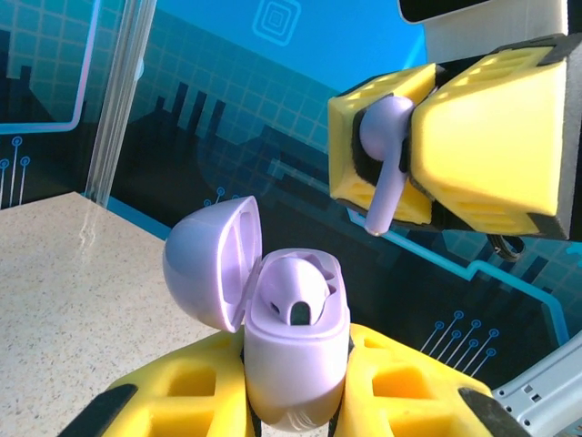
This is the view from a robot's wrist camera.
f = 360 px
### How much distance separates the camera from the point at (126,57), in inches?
27.3 inches

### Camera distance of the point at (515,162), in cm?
7.9 centimeters

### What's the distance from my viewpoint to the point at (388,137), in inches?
3.1 inches

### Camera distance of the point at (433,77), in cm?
12.2 centimeters

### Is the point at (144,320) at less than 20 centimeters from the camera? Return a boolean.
false

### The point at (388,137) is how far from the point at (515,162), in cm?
2.9 centimeters

